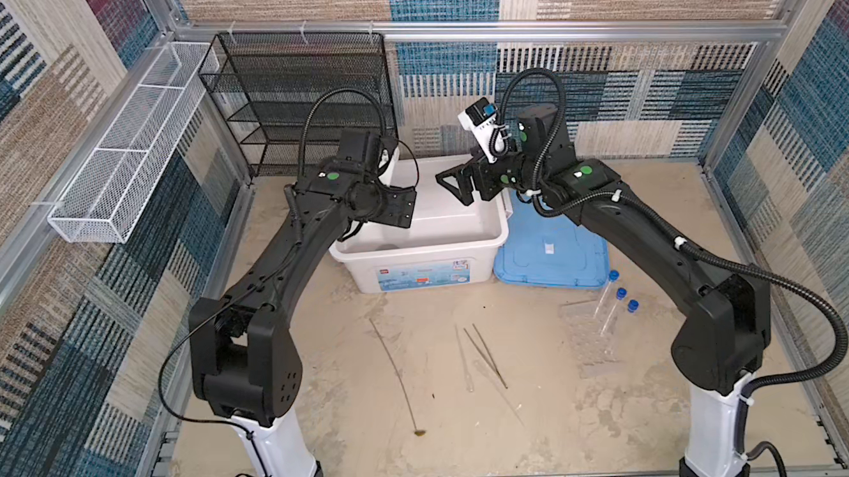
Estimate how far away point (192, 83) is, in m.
0.855
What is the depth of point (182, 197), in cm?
99.0
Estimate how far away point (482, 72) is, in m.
1.084
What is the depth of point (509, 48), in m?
1.038
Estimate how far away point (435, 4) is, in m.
0.953
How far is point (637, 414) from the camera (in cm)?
84.7
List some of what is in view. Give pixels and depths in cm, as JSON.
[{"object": "metal tweezers", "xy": [493, 365], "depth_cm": 90.1}, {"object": "white wire mesh basket", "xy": [107, 203], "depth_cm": 71.1}]
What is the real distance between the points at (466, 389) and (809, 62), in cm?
89.7
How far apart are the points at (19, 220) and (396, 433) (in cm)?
61.9
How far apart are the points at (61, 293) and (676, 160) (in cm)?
130.5
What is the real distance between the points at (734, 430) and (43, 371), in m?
0.901
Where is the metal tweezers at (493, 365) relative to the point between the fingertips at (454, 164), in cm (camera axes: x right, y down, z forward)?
7.0, 36.6, 6.8
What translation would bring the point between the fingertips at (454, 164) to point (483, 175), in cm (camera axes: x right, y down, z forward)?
4.5, 2.5, -9.7
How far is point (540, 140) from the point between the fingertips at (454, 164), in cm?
20.7
